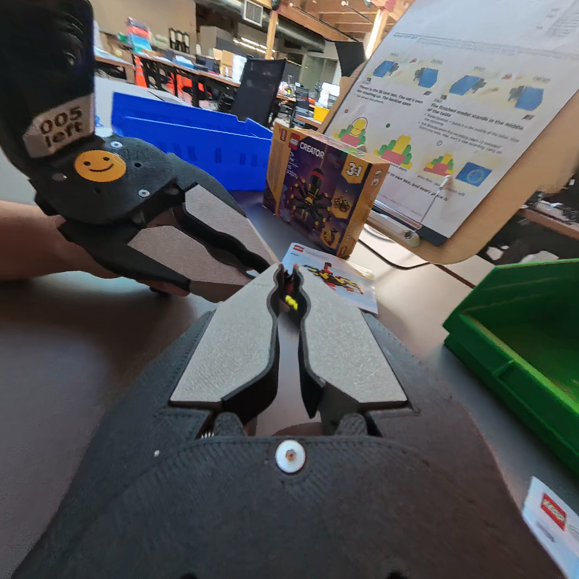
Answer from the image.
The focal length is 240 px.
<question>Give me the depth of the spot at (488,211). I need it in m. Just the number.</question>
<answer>0.302</answer>
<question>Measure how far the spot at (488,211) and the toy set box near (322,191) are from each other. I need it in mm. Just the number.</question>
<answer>211</answer>
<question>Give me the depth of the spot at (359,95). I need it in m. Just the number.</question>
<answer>0.411</answer>
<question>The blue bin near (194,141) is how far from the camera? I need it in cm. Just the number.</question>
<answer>39.5</answer>
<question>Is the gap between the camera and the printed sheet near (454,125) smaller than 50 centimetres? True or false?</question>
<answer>True.</answer>
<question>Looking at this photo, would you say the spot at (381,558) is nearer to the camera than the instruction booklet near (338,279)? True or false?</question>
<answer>True.</answer>
